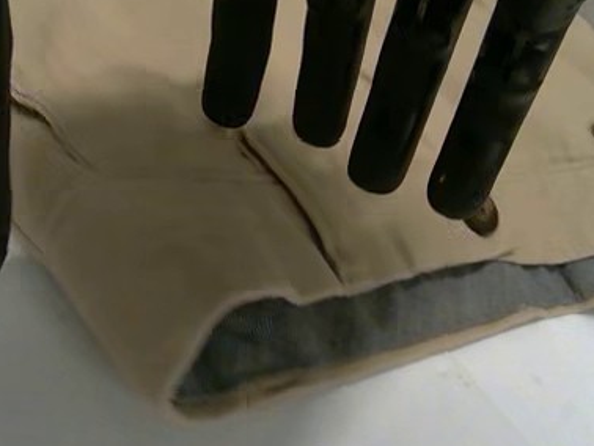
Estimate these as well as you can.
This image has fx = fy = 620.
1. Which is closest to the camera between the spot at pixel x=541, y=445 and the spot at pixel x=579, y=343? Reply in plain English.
Comparing the spot at pixel x=541, y=445 and the spot at pixel x=579, y=343, the smaller distance from the camera belongs to the spot at pixel x=541, y=445.
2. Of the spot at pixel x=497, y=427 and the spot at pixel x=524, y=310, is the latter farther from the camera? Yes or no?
Yes
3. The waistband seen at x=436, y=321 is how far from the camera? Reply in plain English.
Along the camera's viewing axis, the waistband seen at x=436, y=321 is 7.6 in out.
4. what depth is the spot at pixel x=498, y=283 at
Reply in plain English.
The range from the camera to the spot at pixel x=498, y=283 is 8.7 in.
